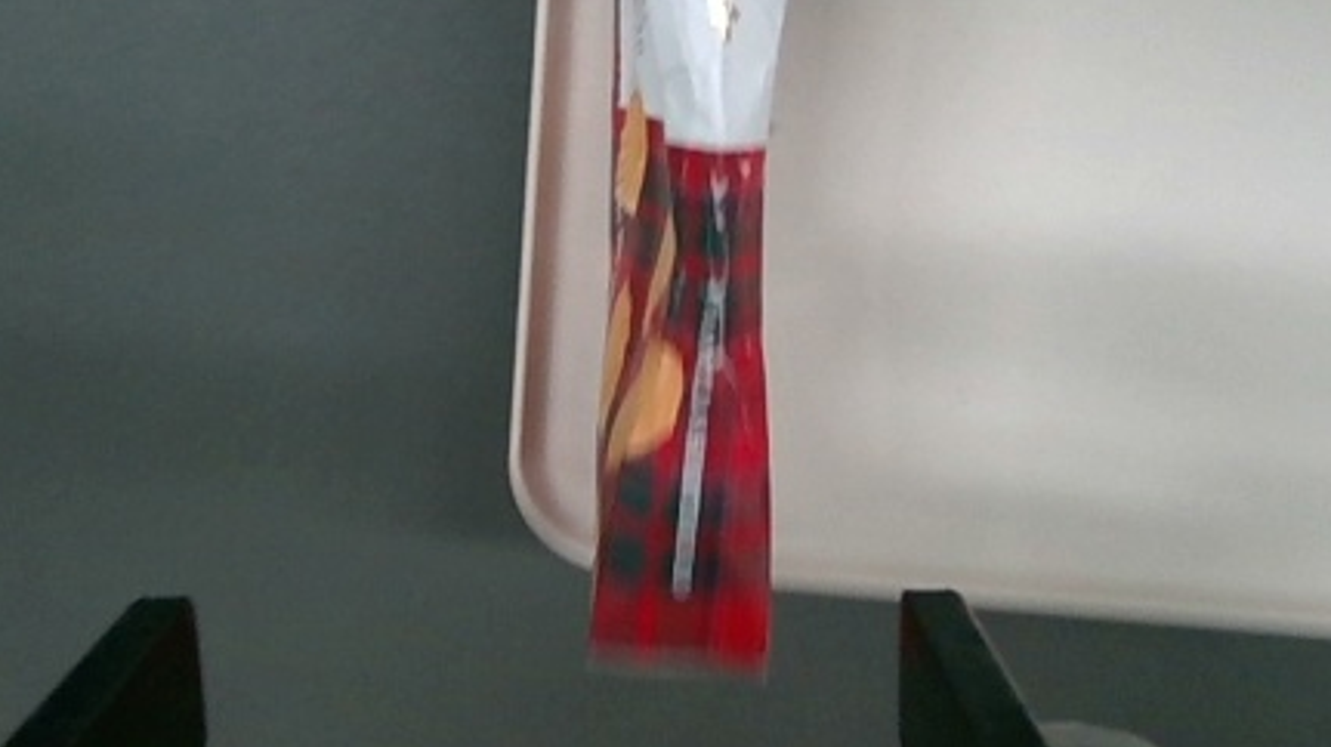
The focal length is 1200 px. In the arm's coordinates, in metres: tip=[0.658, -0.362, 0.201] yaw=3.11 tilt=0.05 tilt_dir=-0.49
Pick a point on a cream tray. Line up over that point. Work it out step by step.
Cream tray: pixel (1175, 84)
Going straight down, the gripper lands at: (598, 380)
Error right in the image ≈ 0.157 m
Error up in the image ≈ 0.064 m
Image right, in the arm's axes = (cos(yaw), sin(yaw)) = (cos(3.11), sin(3.11)) = (-1.000, 0.032)
Image up, in the arm's axes = (-sin(yaw), cos(yaw)) = (-0.032, -1.000)
Move = error right × image right + error up × image up = 0.157 × (-1.000, 0.032) + 0.064 × (-0.032, -1.000) = (-0.159, -0.059) m
New position = tip + move = (0.658, -0.362) + (-0.159, -0.059) = (0.499, -0.421) m
Distance to move = √((-0.159)² + (-0.059)²) = 0.170 m
Lined up before the move (within 0.02 m)? 0.170 ≥ 0.02, so no
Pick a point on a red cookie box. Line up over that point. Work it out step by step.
Red cookie box: pixel (699, 177)
Going straight down, the gripper lands at: (598, 380)
Error right in the image ≈ 0.023 m
Error up in the image ≈ 0.048 m
Image right, in the arm's axes = (cos(yaw), sin(yaw)) = (cos(3.11), sin(3.11)) = (-1.000, 0.032)
Image up, in the arm's axes = (-sin(yaw), cos(yaw)) = (-0.032, -1.000)
Move = error right × image right + error up × image up = 0.023 × (-1.000, 0.032) + 0.048 × (-0.032, -1.000) = (-0.025, -0.047) m
New position = tip + move = (0.658, -0.362) + (-0.025, -0.047) = (0.633, -0.409) m
Distance to move = √((-0.025)² + (-0.047)²) = 0.053 m
Lined up before the move (within 0.02 m)? 0.053 ≥ 0.02, so no
